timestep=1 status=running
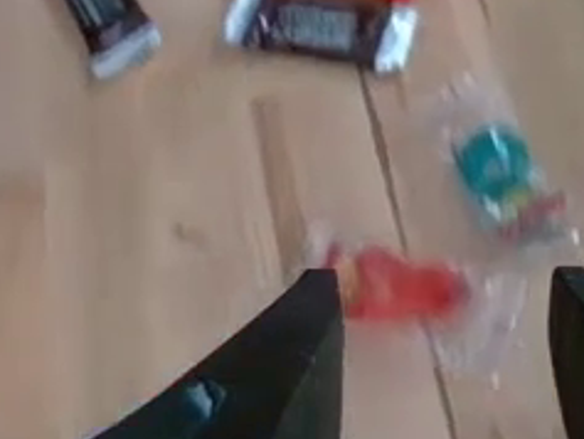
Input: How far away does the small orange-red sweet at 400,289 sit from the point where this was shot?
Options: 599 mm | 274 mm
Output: 274 mm
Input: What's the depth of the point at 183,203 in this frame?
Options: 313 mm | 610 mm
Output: 313 mm
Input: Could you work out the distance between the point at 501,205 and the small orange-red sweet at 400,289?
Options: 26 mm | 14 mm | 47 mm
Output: 47 mm
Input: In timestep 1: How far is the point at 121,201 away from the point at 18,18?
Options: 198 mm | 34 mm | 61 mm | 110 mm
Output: 110 mm
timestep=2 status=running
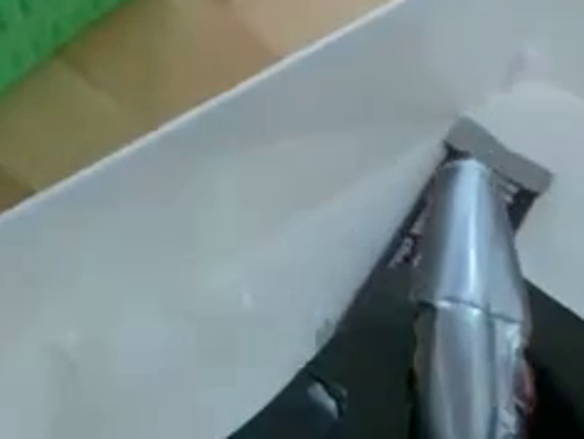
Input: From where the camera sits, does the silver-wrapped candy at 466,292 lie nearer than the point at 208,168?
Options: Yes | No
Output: Yes
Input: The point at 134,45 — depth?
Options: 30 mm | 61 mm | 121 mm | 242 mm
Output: 242 mm
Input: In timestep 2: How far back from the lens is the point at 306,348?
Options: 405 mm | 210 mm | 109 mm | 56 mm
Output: 210 mm
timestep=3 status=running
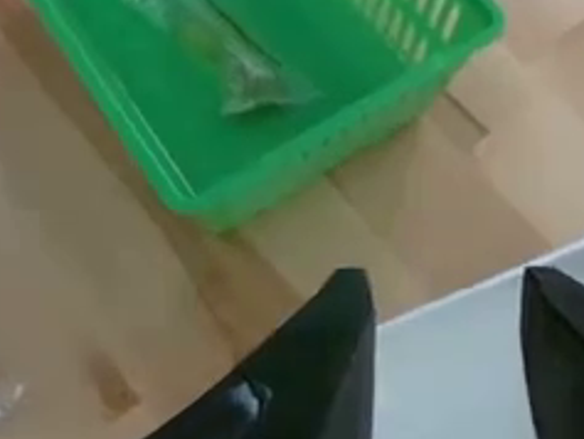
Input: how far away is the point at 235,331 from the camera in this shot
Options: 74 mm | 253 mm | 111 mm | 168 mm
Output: 253 mm
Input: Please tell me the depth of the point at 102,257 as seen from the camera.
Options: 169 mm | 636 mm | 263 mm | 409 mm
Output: 263 mm
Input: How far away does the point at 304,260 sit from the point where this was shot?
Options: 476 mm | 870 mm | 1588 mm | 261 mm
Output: 261 mm
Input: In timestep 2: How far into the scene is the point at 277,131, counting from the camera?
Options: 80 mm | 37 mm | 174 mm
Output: 174 mm
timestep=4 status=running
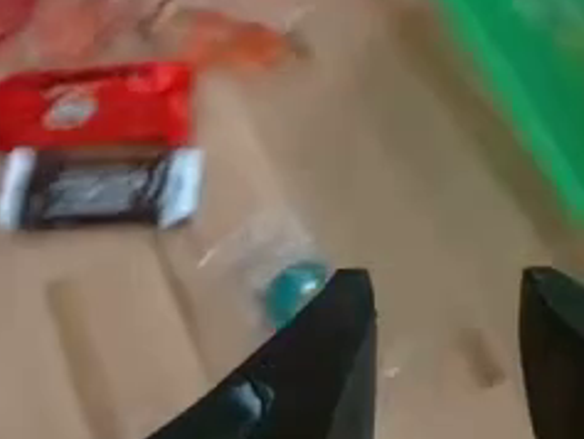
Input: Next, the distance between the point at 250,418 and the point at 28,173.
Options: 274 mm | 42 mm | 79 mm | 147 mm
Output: 274 mm
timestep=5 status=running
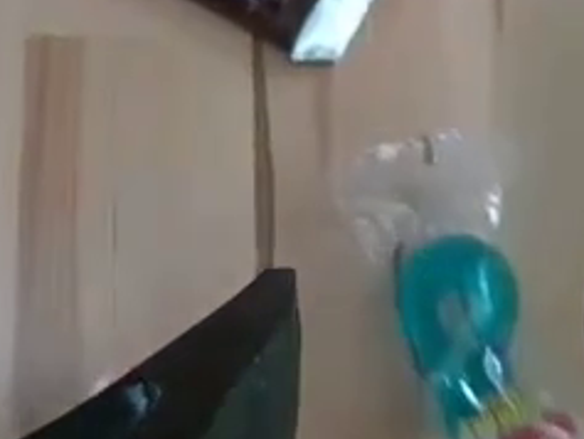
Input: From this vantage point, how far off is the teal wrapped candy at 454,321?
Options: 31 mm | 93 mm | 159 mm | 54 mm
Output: 159 mm
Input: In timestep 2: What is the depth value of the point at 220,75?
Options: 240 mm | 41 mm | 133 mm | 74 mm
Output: 240 mm
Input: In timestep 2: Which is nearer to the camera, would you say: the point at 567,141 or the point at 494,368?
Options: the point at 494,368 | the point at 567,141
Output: the point at 494,368
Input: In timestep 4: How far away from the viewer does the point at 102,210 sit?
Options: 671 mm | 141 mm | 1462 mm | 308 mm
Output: 308 mm
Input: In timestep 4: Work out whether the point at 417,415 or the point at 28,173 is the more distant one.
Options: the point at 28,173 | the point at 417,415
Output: the point at 28,173
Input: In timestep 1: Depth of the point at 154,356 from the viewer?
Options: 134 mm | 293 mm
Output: 293 mm
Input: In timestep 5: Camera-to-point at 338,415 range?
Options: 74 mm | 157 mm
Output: 157 mm
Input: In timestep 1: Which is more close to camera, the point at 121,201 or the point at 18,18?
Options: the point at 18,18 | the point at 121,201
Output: the point at 121,201
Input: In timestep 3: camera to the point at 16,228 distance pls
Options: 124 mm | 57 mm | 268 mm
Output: 268 mm
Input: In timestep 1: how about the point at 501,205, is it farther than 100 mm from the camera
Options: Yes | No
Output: Yes
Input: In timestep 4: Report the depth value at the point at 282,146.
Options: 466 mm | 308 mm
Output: 308 mm
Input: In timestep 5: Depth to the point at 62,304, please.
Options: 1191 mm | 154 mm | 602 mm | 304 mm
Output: 154 mm
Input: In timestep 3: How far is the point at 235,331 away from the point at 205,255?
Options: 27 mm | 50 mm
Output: 27 mm
